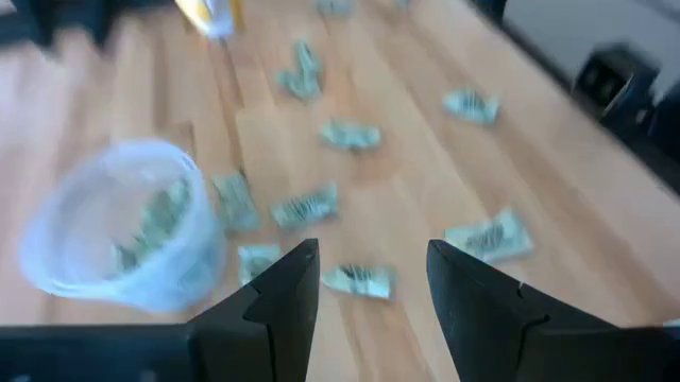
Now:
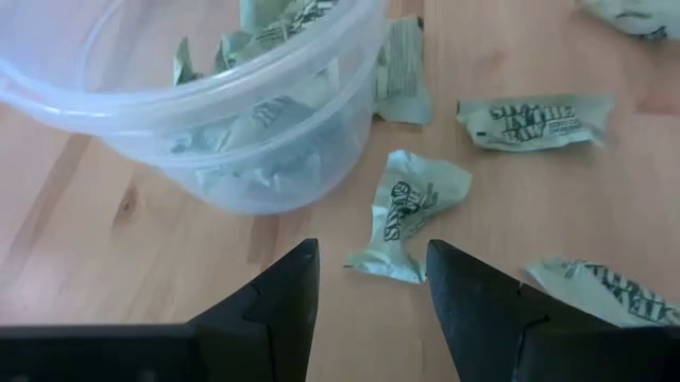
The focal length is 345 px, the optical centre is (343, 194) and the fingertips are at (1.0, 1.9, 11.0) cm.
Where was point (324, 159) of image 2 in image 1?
[210, 267]
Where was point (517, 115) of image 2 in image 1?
[297, 207]
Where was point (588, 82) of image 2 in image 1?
[329, 177]
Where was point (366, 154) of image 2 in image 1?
[229, 256]
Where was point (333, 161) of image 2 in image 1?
[214, 268]
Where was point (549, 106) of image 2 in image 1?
[310, 197]
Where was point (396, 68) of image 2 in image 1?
[234, 202]
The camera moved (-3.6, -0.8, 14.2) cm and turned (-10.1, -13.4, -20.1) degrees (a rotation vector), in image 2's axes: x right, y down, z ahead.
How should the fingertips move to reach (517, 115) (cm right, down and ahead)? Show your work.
Match in image 1: (297, 207)
Lens distortion: small
Corrected for the turn = (297, 207) rotated by (10.1, 13.4, 20.1) degrees = (386, 144)
Shift in x = 386 - 517 = -131 px
Pixels from centre = 386 - 343 = 43 px
Depth = (focal length · move right - pixels from centre · move ahead) / shift = (345 · (-3.6) - 43 · 14.2) / (-131) = (-1242 - 610.6) / (-131) = -1852.6 / (-131) = 14.1 cm
Right of the camera = (x - centre x) · depth / focal length = (517 - 343) · 14.1 / 345 = 7.1 cm
Down from the camera = (y - centre y) · depth / focal length = (115 - 194) · 14.1 / 345 = -3.2 cm
Offset = (right, down, depth) - fingertips = (7.1, -3.2, 14.1) - (1.0, 1.9, 11.0) = (6.1, -5.1, 3.1) cm
Between the fingers? no
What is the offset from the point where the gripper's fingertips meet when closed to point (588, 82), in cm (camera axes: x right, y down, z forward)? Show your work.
Match in image 1: (329, 177)
Lens distortion: small
Corrected for the turn = (329, 177) rotated by (10.1, 13.4, 20.1) degrees = (428, 125)
Shift in x = 428 - 588 = -160 px
Pixels from centre = 428 - 343 = 85 px
Depth = (focal length · move right - pixels from centre · move ahead) / shift = (345 · (-3.6) - 85 · 14.2) / (-160) = (-1242 - 1207) / (-160) = -2449 / (-160) = 15.3 cm
Right of the camera ≈ 11.0 cm
Down from the camera ≈ -5.1 cm
Offset = (right, down, depth) - fingertips = (11.0, -5.1, 15.3) - (1.0, 1.9, 11.0) = (10.0, -7.0, 4.3) cm
Between the fingers? no
